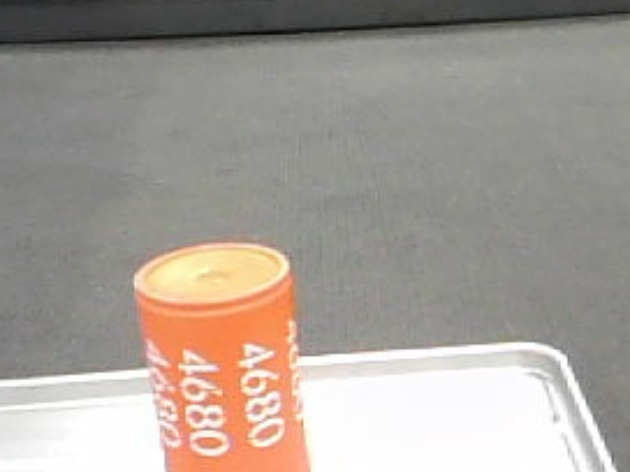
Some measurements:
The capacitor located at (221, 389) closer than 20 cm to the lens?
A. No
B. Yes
A
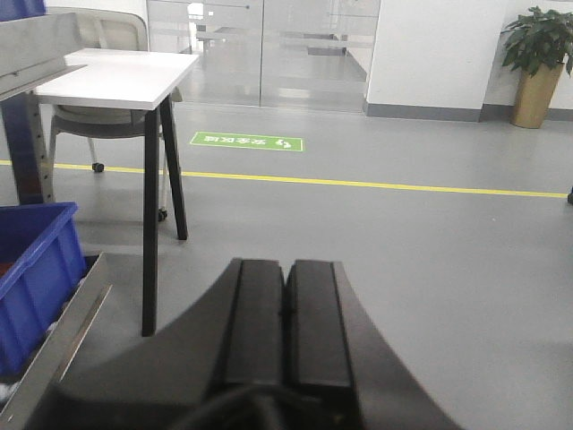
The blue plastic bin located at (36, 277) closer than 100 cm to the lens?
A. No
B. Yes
B
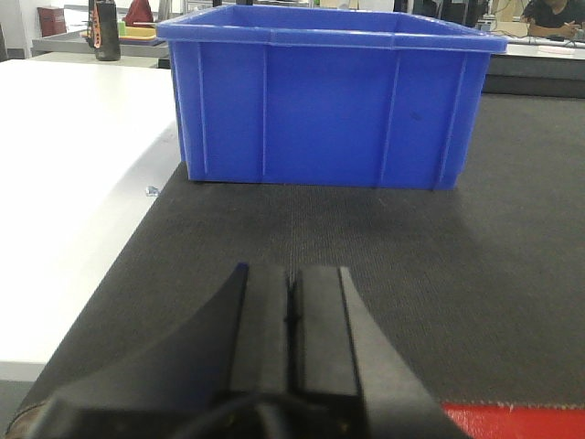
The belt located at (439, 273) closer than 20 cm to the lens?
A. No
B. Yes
A
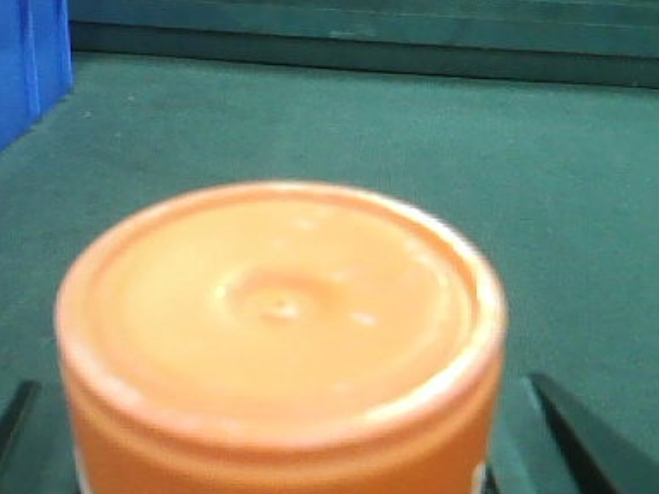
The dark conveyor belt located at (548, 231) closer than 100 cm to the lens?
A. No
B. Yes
B
